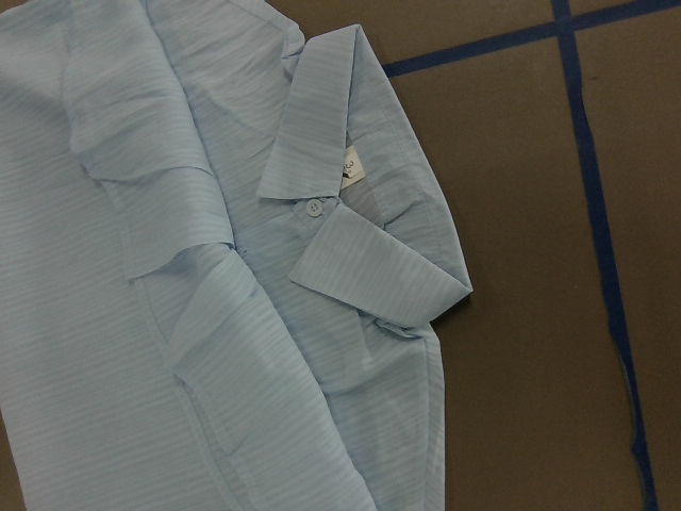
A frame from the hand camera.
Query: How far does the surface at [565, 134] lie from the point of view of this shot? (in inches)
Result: 11.9 inches
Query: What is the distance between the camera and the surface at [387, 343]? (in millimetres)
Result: 317 millimetres
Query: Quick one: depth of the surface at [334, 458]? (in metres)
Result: 0.297 metres
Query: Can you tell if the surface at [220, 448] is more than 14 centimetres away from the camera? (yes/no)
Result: Yes
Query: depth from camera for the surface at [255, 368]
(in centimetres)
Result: 31.3 centimetres
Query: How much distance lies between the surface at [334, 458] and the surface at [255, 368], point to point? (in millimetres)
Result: 73 millimetres
